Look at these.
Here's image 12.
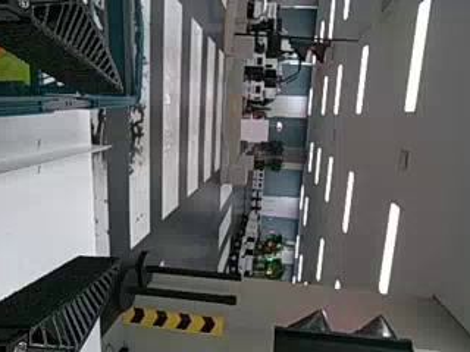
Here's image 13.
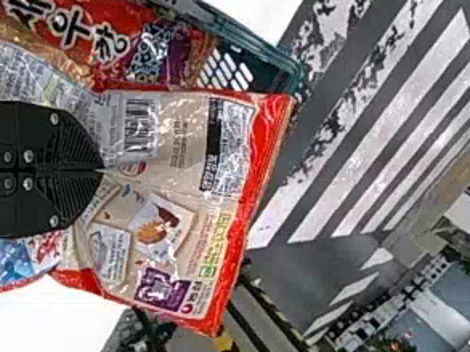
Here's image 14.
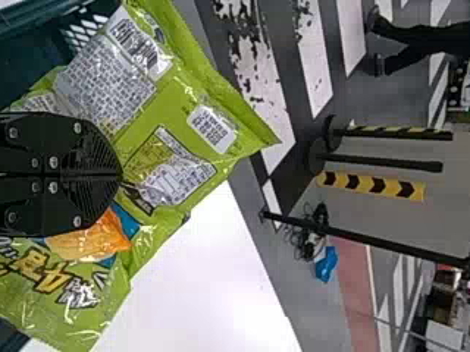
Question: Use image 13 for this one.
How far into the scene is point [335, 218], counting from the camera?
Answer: I'd say 3.71 m.

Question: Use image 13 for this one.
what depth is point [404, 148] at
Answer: Looks like 3.69 m.

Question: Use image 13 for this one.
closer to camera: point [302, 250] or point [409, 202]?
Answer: It's point [302, 250].

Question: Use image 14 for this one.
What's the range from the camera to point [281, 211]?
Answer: Point [281, 211] sits about 2.39 m away.

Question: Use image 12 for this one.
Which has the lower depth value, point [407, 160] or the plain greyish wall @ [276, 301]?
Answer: I'd say the plain greyish wall @ [276, 301].

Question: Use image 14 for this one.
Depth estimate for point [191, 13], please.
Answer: About 1.47 m.

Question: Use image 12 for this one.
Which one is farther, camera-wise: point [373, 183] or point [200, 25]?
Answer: Farther: point [373, 183]

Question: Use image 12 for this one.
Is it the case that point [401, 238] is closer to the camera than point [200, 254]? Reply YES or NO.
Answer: YES

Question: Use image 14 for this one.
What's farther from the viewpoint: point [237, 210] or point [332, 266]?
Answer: My answer is point [332, 266].

